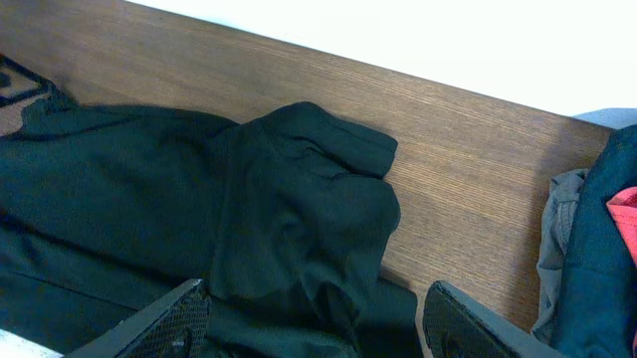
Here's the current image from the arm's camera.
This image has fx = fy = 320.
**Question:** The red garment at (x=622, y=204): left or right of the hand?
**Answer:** Looks like right.

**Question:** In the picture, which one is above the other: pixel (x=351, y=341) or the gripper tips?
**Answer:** The gripper tips appear above pixel (x=351, y=341) in the picture.

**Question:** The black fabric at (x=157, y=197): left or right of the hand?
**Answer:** Looks like left.

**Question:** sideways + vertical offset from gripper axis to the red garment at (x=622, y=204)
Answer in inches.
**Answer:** To line the gripper up with the red garment at (x=622, y=204) in its own frame, it should move 11 in right and 3 in down.

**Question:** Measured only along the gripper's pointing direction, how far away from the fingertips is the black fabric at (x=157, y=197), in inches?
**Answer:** Approximately 11 in.

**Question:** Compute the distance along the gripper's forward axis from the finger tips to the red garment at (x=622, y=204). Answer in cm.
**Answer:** The red garment at (x=622, y=204) is 18 cm ahead.

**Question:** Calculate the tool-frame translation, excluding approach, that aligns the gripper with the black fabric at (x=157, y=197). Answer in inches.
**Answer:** It's 8 in left and 4 in down in the gripper's frame.

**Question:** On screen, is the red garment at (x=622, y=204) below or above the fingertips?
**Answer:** The red garment at (x=622, y=204) appears above the fingertips in the image.

